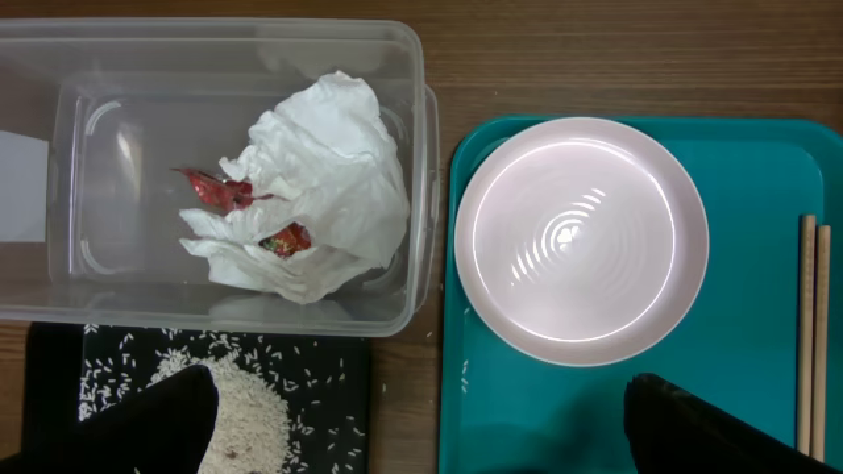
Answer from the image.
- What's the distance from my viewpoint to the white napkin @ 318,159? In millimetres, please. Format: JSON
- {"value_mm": 324}
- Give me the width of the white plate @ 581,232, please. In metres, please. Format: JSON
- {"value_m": 0.184}
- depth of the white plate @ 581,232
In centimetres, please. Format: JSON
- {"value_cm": 33.2}
